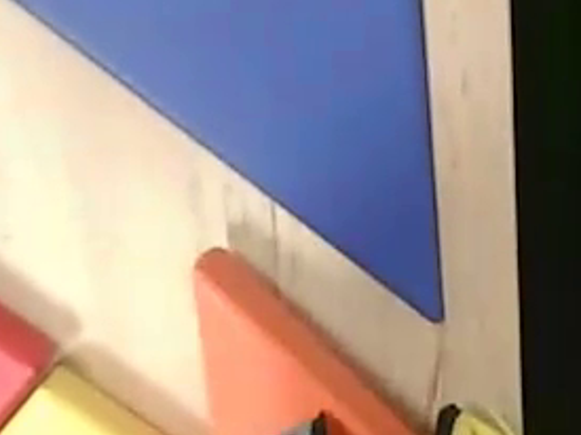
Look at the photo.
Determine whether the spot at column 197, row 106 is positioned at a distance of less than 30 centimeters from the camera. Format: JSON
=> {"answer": true}
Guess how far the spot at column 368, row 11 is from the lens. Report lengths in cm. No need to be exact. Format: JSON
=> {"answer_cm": 12}
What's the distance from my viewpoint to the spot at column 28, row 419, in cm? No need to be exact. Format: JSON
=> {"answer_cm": 13}
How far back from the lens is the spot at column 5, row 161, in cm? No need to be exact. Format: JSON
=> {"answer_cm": 13}
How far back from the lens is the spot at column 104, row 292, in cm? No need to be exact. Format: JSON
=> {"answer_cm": 13}
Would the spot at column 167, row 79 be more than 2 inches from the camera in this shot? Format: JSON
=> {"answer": true}
